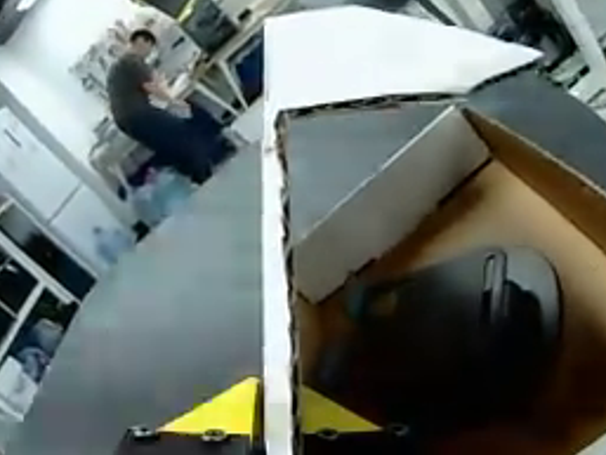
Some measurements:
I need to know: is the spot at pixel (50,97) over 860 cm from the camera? no
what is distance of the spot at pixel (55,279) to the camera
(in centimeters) 366.8
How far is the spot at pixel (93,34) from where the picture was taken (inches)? 177.8
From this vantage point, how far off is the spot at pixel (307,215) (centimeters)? 38.1
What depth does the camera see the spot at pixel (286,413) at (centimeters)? 9.2
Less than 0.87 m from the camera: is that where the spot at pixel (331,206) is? yes
